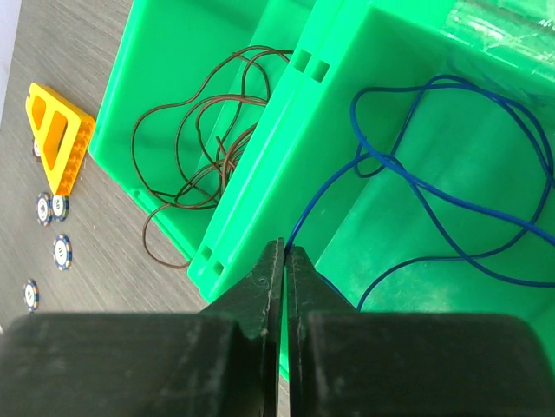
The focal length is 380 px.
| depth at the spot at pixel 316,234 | 19.9 cm |
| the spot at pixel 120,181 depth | 24.7 cm |
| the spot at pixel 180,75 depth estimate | 22.8 cm |
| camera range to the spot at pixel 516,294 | 15.9 cm |
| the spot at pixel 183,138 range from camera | 25.9 cm |
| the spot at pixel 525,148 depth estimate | 15.6 cm |
